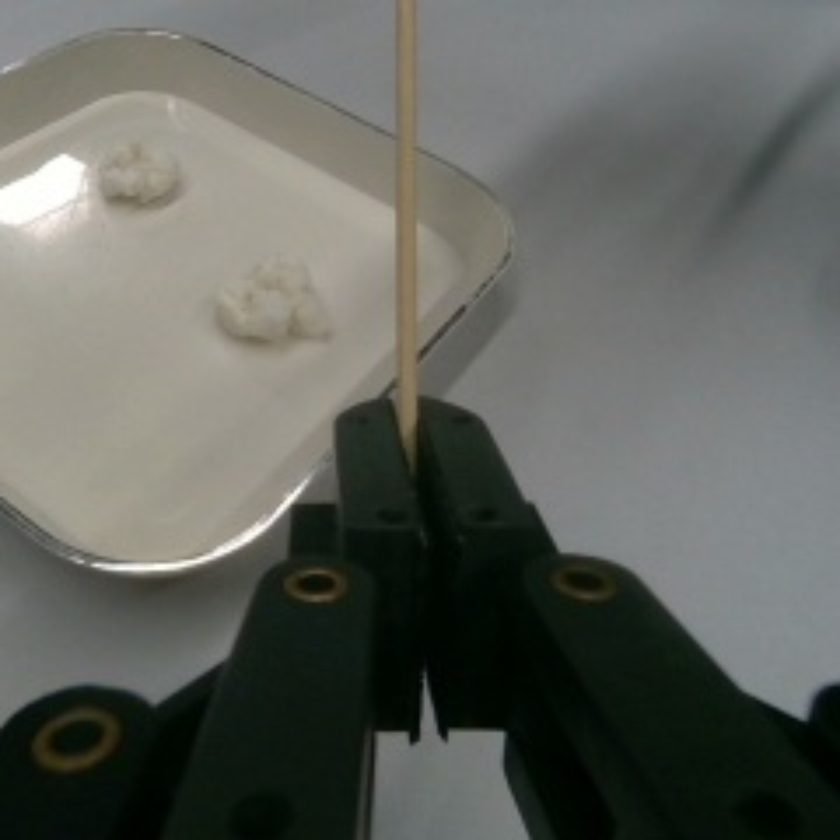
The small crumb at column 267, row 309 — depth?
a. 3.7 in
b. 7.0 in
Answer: b
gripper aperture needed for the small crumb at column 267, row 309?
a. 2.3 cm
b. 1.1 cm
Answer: a
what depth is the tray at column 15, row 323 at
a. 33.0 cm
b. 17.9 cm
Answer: b
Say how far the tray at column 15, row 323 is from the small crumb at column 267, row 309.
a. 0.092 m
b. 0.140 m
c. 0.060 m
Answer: c
